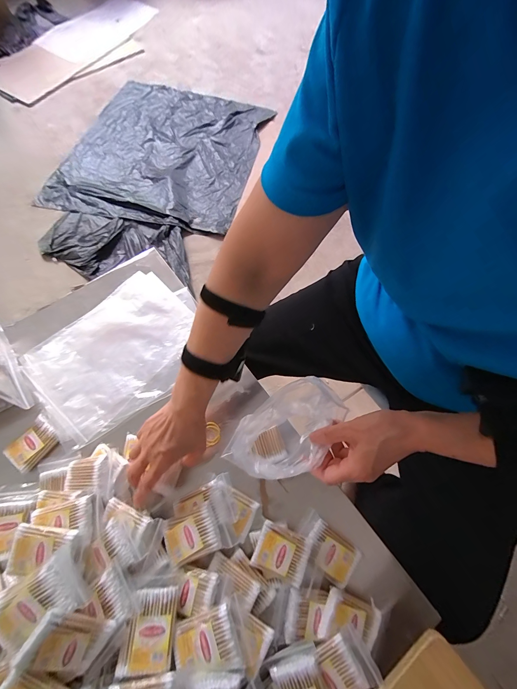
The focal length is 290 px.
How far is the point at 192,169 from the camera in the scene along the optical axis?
4.071ft

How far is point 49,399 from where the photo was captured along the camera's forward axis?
1.532 ft

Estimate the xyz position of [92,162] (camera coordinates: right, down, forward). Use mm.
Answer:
(-727, -799, 1259)

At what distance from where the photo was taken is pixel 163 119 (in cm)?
132.4

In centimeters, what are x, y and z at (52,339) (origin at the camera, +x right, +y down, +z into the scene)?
(-37.2, -0.9, 51.6)

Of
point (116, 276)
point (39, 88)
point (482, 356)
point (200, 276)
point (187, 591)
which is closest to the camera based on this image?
point (482, 356)

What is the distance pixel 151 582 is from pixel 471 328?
0.462 meters

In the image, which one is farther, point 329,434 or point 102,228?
point 102,228

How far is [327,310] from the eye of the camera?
20.80 inches

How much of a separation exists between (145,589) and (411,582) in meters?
0.386

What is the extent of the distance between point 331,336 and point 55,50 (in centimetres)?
223.6

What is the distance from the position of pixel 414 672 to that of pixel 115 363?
58.0 centimetres

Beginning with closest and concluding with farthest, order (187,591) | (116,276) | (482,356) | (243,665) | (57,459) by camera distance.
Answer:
(482,356) → (243,665) → (187,591) → (57,459) → (116,276)

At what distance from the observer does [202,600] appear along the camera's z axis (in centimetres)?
35.7

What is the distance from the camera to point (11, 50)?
156.8cm

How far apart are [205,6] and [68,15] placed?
78.3 cm

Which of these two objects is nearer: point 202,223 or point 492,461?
point 492,461

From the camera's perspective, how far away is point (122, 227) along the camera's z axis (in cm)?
113.3

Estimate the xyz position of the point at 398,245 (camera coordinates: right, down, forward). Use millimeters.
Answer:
(116, -82, 237)

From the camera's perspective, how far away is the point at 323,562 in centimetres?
39.8

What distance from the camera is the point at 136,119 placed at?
4.372 feet

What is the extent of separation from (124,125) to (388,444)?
168.2 centimetres

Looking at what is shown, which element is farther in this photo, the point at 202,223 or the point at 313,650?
the point at 202,223
